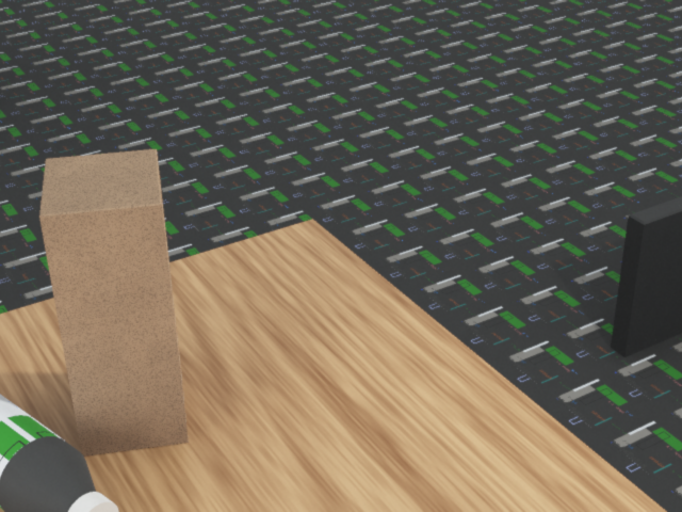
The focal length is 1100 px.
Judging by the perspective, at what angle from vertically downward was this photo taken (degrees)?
59

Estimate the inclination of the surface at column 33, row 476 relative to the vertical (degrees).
52

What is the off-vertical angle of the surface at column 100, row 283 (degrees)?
0

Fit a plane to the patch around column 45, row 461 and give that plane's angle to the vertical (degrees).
65

